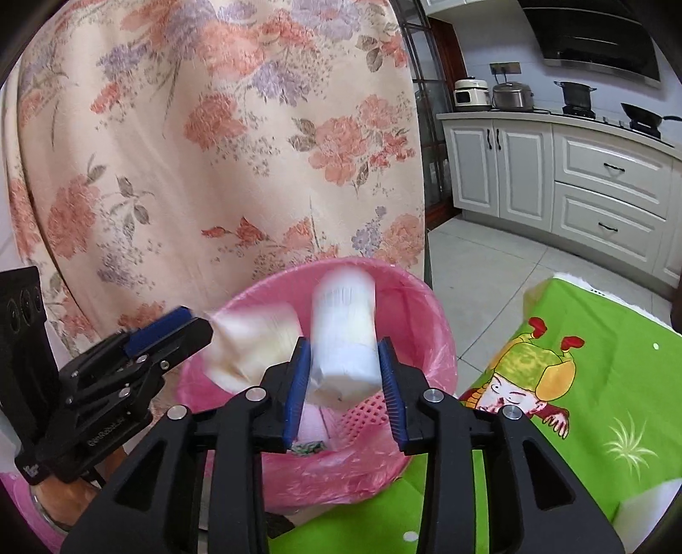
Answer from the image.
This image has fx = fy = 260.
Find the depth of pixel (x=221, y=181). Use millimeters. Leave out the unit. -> 287
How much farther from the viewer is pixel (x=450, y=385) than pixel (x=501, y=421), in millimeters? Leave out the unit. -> 85
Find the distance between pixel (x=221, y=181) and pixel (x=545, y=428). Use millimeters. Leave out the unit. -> 425
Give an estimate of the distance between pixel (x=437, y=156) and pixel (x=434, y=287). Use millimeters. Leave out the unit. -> 1127
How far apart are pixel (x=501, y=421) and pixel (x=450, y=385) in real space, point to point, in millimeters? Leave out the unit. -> 91
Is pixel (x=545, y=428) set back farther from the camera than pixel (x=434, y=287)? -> No
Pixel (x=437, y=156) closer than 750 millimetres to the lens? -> No
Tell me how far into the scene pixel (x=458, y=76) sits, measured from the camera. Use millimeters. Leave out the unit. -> 1445
